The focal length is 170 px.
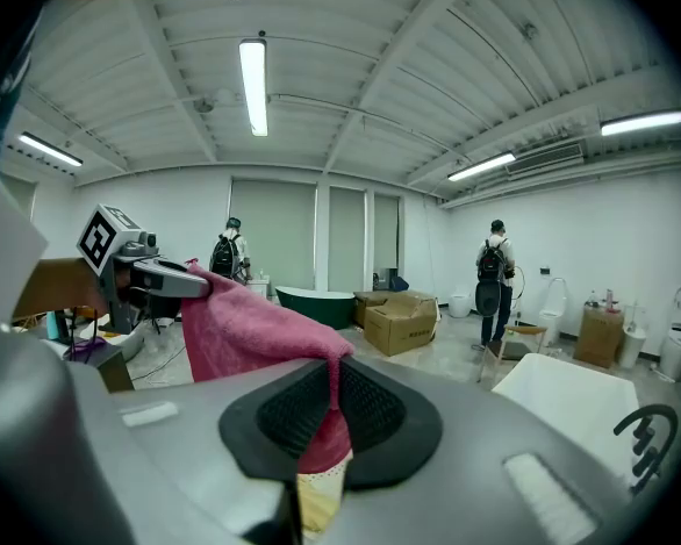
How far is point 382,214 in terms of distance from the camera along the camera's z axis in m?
3.918

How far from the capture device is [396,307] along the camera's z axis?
2486 mm

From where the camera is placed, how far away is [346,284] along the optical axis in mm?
3669

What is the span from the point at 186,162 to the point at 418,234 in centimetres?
505.7

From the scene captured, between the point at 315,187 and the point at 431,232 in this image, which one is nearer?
the point at 315,187

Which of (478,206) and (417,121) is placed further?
(478,206)

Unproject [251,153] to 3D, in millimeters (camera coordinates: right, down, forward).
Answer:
(-1536, -2075, 2502)

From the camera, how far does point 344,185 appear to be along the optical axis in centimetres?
339.8

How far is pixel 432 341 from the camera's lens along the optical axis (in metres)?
2.424

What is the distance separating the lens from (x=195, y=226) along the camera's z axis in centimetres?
251.9

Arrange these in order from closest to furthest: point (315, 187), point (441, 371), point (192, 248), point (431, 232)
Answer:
point (441, 371) → point (192, 248) → point (315, 187) → point (431, 232)

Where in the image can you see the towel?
(253, 316)

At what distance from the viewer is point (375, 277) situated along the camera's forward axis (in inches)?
155.59

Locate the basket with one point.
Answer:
(319,496)

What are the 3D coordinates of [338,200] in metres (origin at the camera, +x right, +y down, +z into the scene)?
(-0.030, -1.502, 3.500)

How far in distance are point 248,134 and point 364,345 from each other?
357.3cm

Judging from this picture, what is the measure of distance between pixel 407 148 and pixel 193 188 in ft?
12.702

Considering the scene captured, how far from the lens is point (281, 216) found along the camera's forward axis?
315.0cm

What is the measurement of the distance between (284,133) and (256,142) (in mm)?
536
